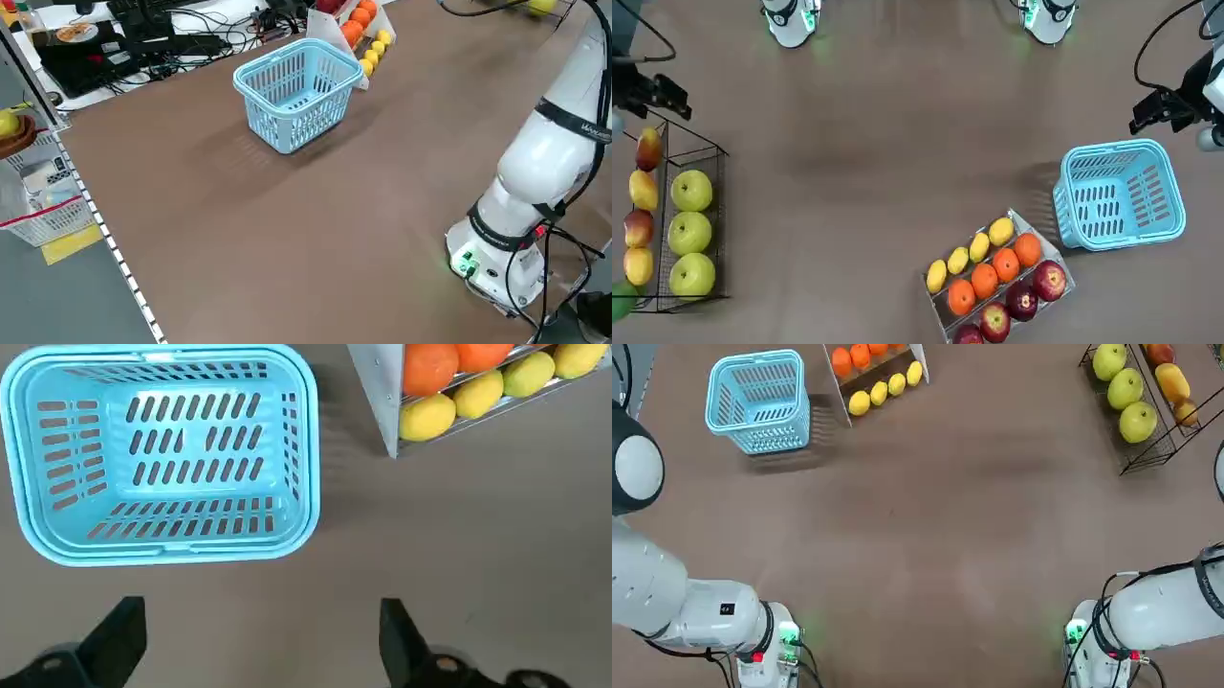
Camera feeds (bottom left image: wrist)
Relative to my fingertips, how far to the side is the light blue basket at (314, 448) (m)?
Right by 0.034 m.

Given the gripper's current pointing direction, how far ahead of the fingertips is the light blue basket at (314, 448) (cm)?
27.2 cm.

